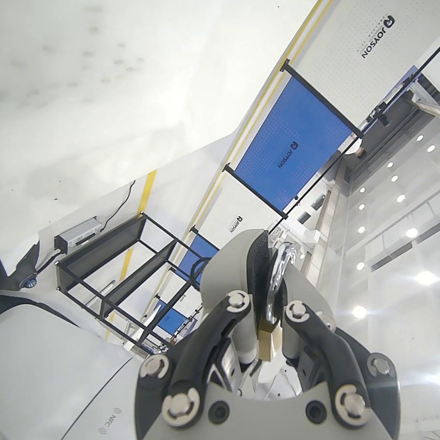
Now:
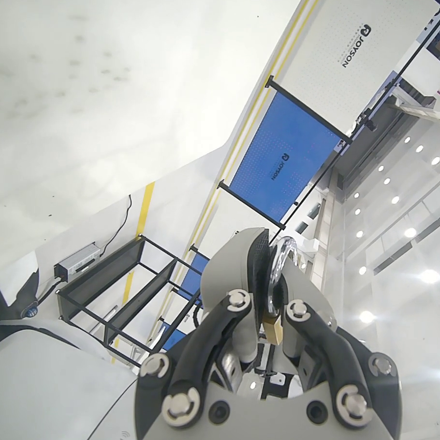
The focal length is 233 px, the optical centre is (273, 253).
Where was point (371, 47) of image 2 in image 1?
[392, 39]
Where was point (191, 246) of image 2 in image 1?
[192, 228]
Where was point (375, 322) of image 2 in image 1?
[368, 317]
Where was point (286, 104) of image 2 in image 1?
[300, 91]
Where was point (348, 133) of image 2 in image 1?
[360, 127]
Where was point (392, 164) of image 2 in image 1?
[401, 161]
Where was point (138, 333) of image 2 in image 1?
[133, 309]
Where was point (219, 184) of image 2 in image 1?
[225, 168]
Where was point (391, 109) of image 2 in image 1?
[407, 104]
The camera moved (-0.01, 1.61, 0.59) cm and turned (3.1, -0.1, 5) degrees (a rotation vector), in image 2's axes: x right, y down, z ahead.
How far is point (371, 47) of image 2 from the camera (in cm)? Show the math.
Match in image 1: (392, 39)
Lens distortion: too large to triangulate
Depth by eye: about 241.1 cm
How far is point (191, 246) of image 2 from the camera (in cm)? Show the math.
Match in image 1: (192, 228)
Lens distortion: small
Corrected for the turn = (192, 228) rotated by (-3.1, 0.1, -5) degrees = (191, 248)
Parallax in y = 248 - 246 = 2 px, too small to triangulate
Depth by eye: about 453.4 cm
